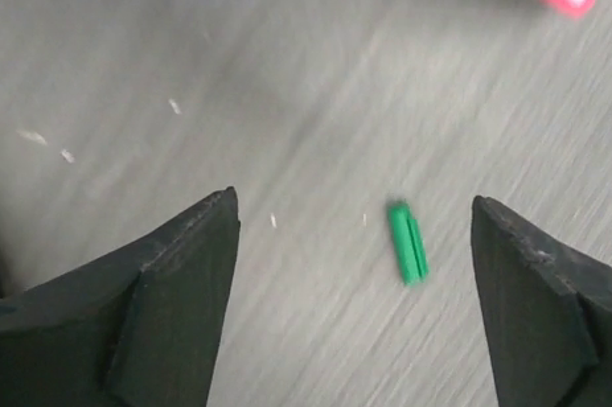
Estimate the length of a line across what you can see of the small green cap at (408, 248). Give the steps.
Actual size ≈ 4.5 cm
Edge pixels: (397, 200), (417, 283)
Size in the image = √((417 − 397)² + (283 − 200)²) = 85 px
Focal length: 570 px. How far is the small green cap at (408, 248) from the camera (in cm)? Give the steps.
Distance from the camera = focal length × actual size / size in the image = 570 × 4.5 / 85 = 30.2 cm
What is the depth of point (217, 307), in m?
0.130
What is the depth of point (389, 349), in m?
0.303
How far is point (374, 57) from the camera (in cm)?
27.9
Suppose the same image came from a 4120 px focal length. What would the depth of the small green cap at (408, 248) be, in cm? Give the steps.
Distance from the camera = focal length × actual size / size in the image = 4120 × 4.5 / 85 = 218.1 cm
